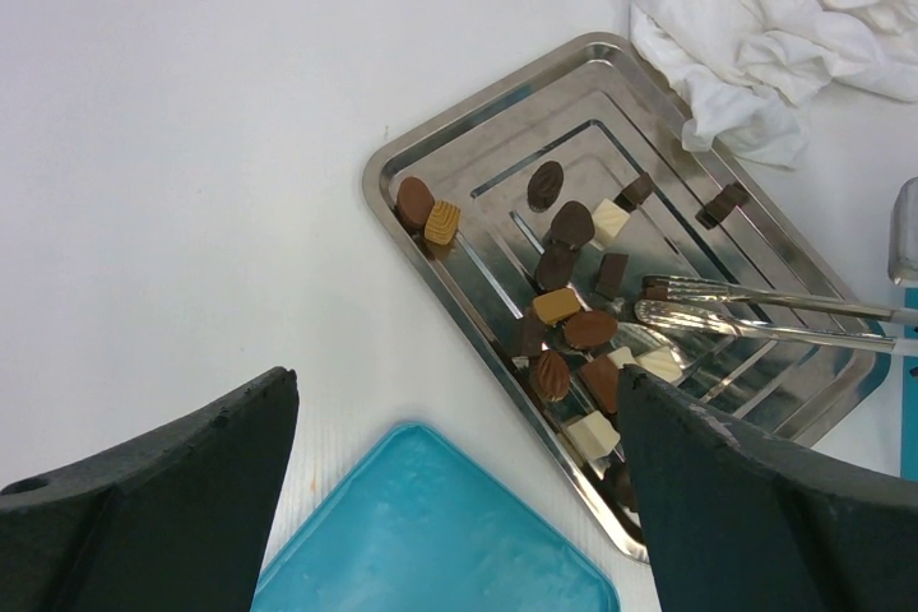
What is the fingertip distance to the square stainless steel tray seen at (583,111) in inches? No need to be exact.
My estimate: 14 inches.
